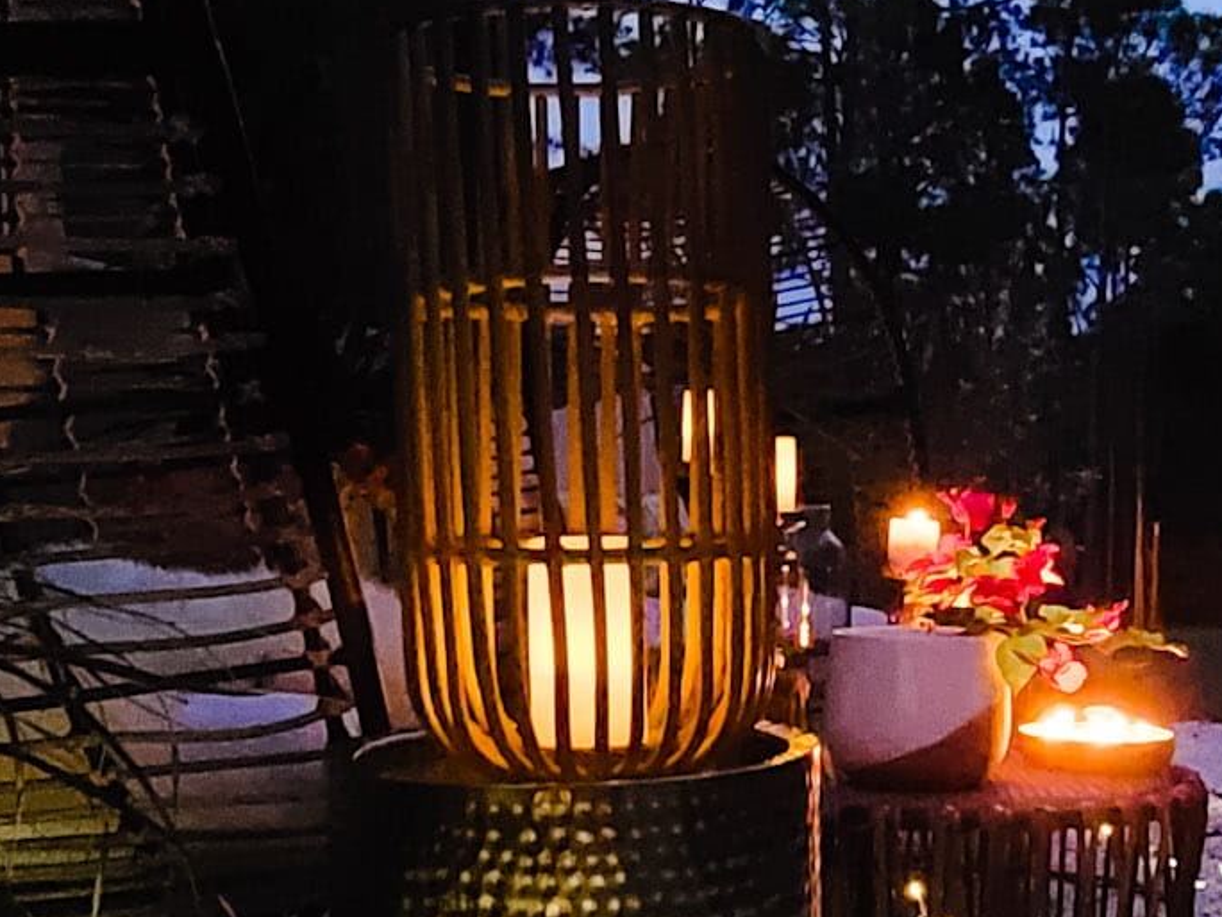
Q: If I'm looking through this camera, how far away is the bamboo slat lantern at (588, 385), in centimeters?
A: ~153 cm
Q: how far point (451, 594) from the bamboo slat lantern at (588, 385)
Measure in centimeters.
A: ~17 cm
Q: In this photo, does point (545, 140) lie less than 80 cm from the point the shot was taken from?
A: no
